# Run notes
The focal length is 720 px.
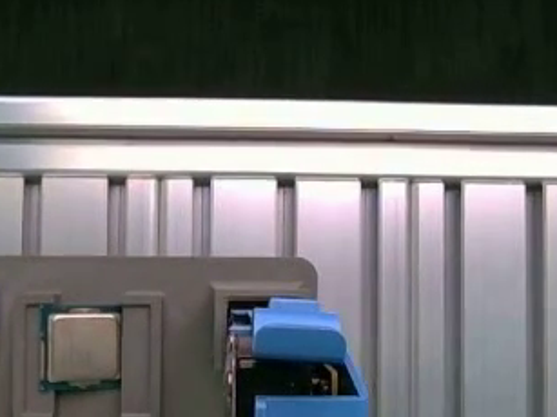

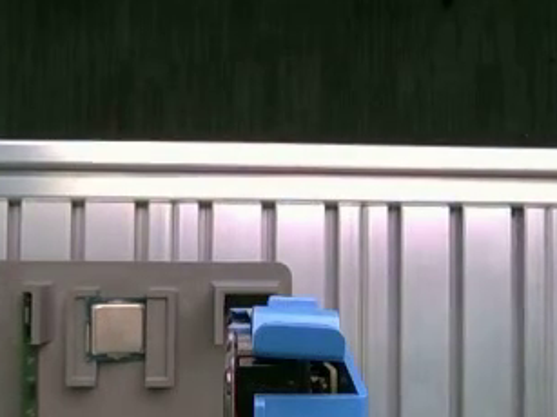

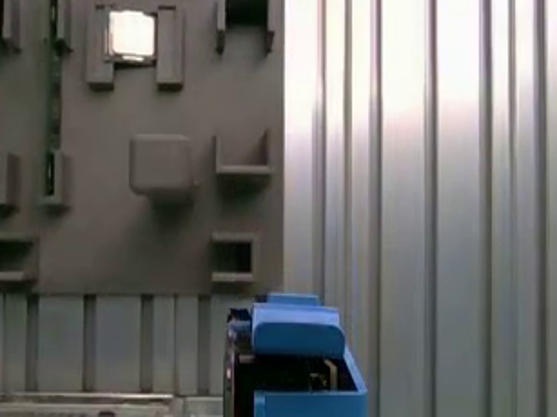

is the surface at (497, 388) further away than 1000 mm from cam no
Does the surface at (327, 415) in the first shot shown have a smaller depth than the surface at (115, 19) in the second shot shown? yes
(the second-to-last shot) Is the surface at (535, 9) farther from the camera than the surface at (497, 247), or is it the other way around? the surface at (535, 9)
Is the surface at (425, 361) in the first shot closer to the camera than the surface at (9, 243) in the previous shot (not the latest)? yes
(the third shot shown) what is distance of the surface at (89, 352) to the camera 485 mm
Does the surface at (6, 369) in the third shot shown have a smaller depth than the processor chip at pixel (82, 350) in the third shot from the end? no
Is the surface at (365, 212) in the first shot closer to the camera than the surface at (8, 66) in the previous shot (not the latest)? yes
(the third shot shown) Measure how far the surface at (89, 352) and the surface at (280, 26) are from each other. 262 mm
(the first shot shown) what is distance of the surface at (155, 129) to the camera 338 mm
